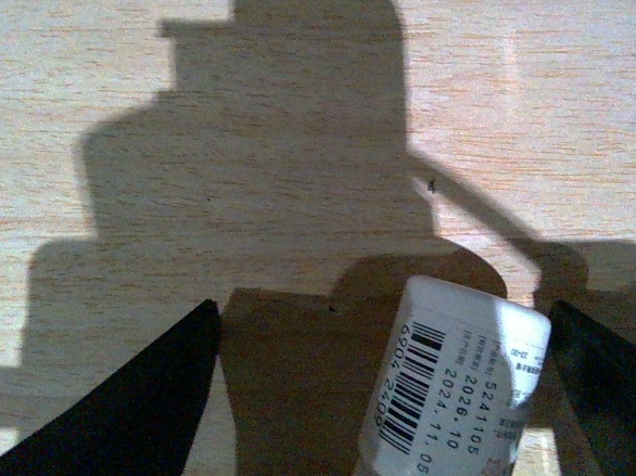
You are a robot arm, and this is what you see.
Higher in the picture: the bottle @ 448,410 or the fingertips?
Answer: The fingertips are higher in the picture.
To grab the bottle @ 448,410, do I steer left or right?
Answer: Right, no doubt.
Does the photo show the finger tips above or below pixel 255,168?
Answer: The finger tips appear below pixel 255,168 in the photo.
